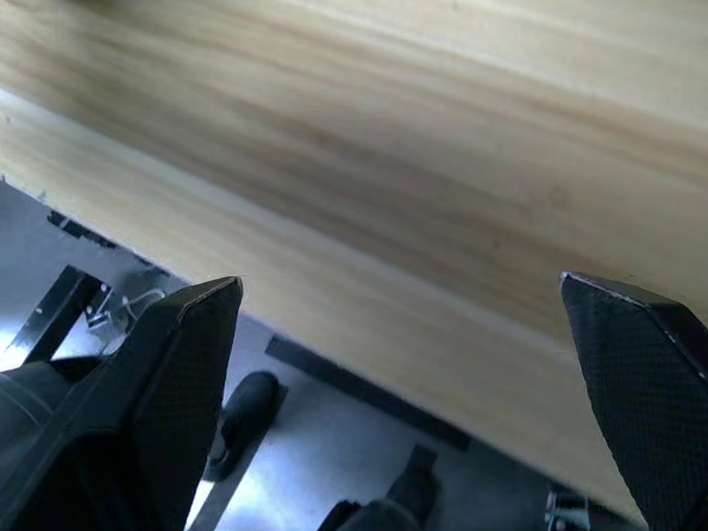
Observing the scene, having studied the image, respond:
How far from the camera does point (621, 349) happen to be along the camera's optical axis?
8.0 centimetres

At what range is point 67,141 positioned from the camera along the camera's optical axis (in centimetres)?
28.6

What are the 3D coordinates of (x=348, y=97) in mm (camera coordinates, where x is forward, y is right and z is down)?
(270, -4, -98)

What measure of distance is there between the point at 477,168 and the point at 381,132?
5.7 cm

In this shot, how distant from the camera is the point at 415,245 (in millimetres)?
232

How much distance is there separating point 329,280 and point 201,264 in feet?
0.232

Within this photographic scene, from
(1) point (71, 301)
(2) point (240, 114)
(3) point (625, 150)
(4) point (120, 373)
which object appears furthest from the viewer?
(1) point (71, 301)

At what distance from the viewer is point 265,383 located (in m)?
0.882

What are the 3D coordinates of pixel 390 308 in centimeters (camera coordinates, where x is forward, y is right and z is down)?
(22.4, 1.7, 2.1)

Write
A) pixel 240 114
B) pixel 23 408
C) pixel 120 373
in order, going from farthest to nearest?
pixel 23 408 > pixel 240 114 > pixel 120 373

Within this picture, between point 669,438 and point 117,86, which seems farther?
point 117,86

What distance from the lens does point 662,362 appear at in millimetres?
70

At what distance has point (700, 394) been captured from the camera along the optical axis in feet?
0.206

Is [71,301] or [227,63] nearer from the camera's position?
[227,63]

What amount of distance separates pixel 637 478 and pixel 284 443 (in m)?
0.875

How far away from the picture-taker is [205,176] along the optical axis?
10.44 inches

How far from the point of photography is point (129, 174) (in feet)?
0.896

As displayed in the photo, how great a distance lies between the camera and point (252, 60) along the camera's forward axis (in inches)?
11.32

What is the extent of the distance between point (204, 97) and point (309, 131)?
7.3 cm

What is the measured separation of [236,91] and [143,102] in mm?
60

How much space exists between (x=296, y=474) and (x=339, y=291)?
733 millimetres

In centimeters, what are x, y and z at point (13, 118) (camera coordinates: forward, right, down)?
(29.9, -22.0, -9.5)

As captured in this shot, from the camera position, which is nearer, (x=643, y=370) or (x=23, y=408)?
(x=643, y=370)
